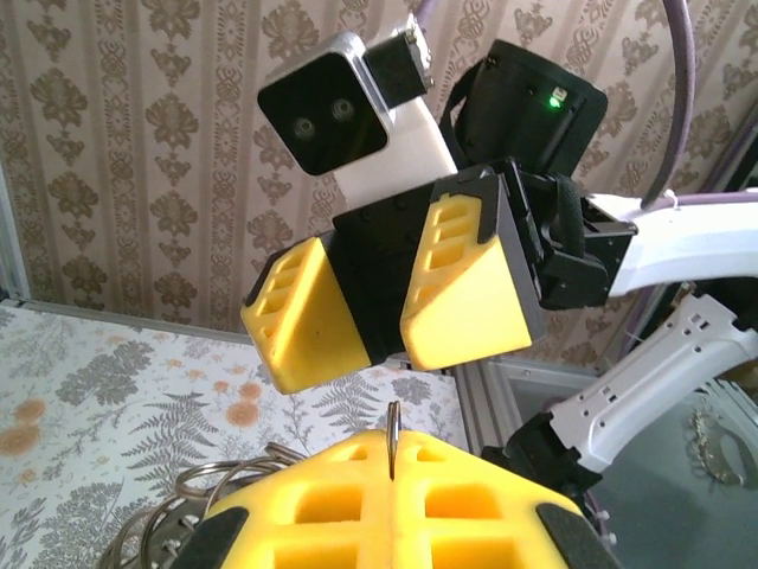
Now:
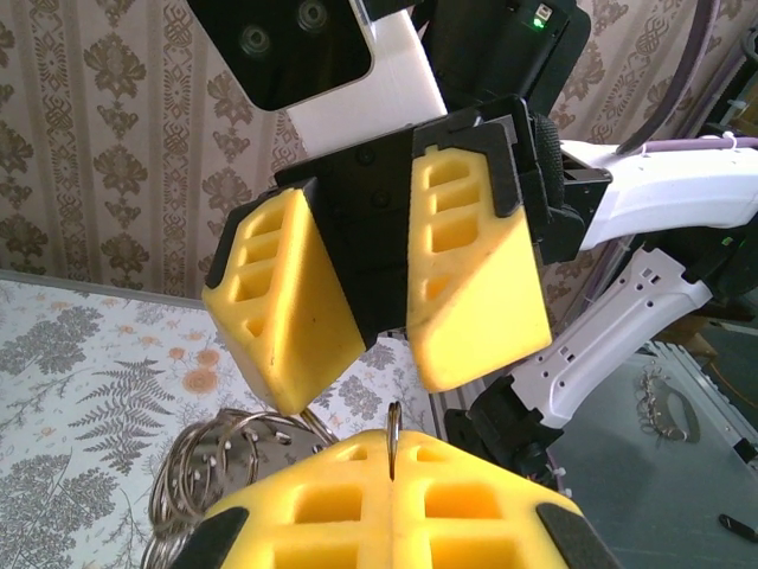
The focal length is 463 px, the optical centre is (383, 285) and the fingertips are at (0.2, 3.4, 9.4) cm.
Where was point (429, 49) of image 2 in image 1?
[461, 123]
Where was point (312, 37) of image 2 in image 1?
[340, 123]
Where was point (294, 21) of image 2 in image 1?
[330, 113]
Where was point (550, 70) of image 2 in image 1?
[570, 139]
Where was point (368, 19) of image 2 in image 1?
[387, 108]
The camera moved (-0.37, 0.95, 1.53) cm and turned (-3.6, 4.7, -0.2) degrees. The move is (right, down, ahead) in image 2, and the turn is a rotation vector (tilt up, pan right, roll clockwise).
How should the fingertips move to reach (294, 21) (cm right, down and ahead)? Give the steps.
In image 1: (330, 113)
Lens distortion: small
Without the rotation = (330, 113) rotated by (3.6, -4.7, 0.2) degrees = (290, 76)
Disparity in y = 76 - 21 = 55 px
Pixels from centre = 76 - 285 = -209 px
Depth = (focal length * move down - pixels from centre * move ahead) / disparity = (463 * 0.95 - (-209) * 1.53) / 55 = (439.85 - (-319.77)) / 55 = 759.62 / 55 = 13.8 cm
Right of the camera = (x - centre x) * depth / focal length = (294 - 383) * 13.8 / 463 = -2.7 cm
Down from the camera = (y - centre y) * depth / focal length = (21 - 285) * 13.8 / 463 = -7.9 cm
From the fingertips = (right, down, depth) - fingertips = (-2.7, -7.9, 13.8) - (0.2, 3.4, 9.4) = (-2.9, -11.3, 4.4) cm
Between the fingers? no
